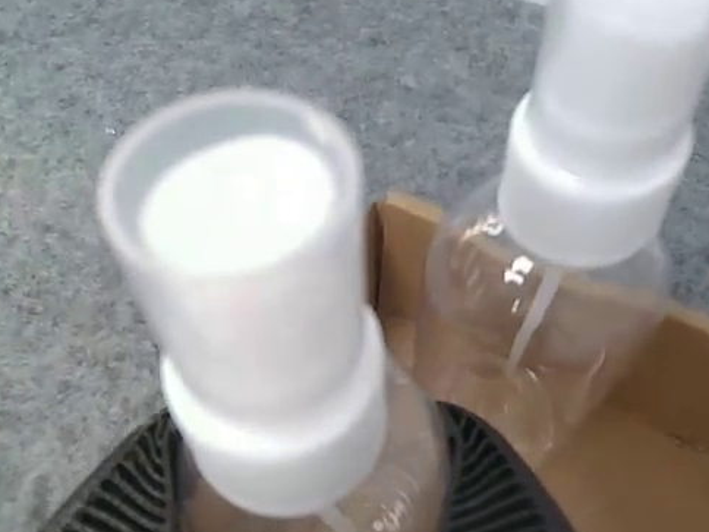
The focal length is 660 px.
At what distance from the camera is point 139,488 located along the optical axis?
0.095m

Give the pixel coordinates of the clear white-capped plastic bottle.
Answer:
(280,400)

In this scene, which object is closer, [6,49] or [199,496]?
[199,496]

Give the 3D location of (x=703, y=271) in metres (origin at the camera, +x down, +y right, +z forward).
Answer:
(0.002, 0.115, 0.227)

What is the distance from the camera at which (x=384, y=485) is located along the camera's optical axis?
0.329 feet

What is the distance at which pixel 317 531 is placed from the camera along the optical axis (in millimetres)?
98

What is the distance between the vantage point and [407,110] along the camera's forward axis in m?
0.287

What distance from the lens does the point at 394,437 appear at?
0.101 m

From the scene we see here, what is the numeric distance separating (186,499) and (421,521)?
0.122 feet

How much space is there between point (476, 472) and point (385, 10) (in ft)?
0.879

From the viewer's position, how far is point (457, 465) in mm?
106

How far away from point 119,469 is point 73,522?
13 mm

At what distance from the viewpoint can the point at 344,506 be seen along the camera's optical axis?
9.8 cm

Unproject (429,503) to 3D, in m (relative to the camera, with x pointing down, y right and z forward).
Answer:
(0.038, 0.012, 0.105)

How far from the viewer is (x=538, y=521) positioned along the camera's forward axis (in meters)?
0.092
